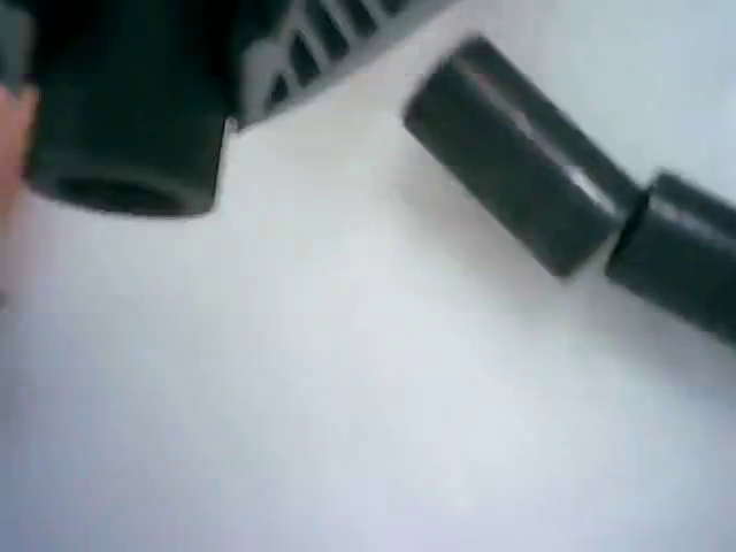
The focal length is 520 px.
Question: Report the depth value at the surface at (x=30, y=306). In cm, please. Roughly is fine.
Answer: 19 centimetres

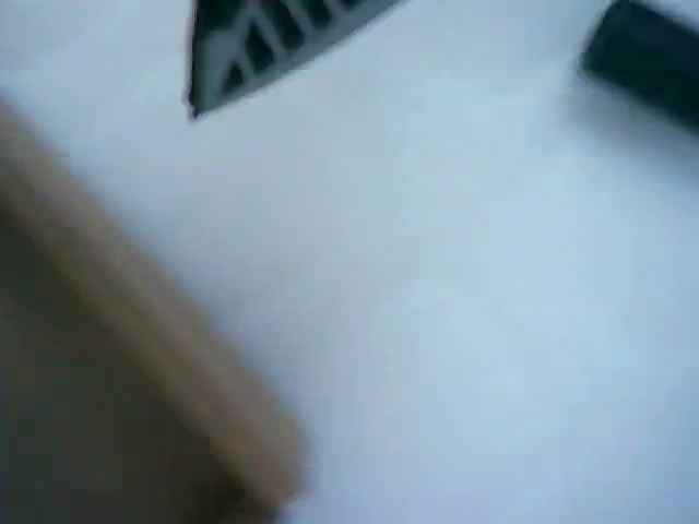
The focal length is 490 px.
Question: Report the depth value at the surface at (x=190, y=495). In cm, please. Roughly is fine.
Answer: 22 centimetres

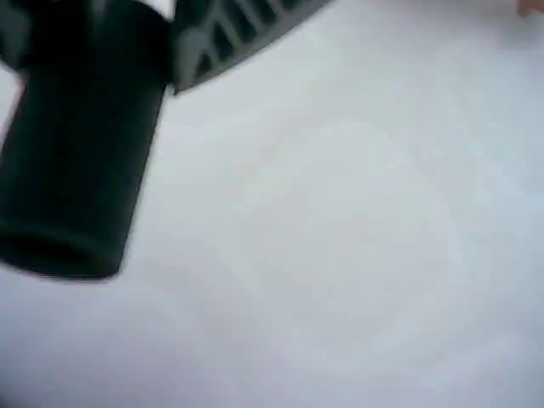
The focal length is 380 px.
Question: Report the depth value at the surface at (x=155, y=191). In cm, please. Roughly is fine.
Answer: 24 centimetres

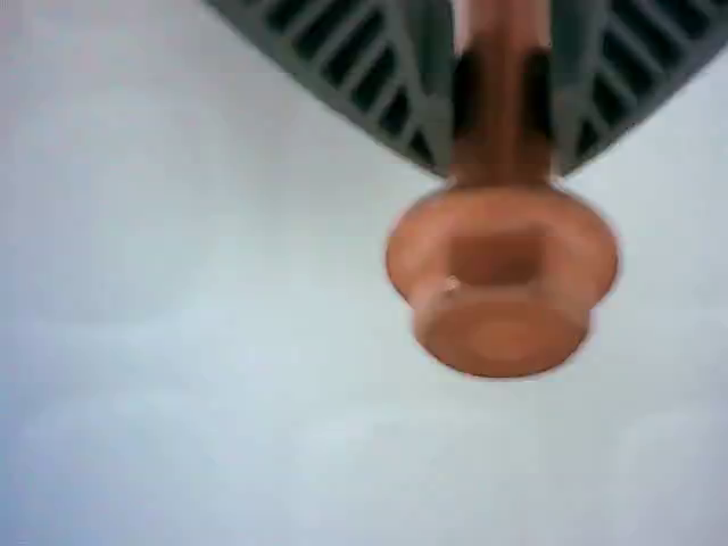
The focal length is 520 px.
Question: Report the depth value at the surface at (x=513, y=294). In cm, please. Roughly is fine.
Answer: 7 centimetres

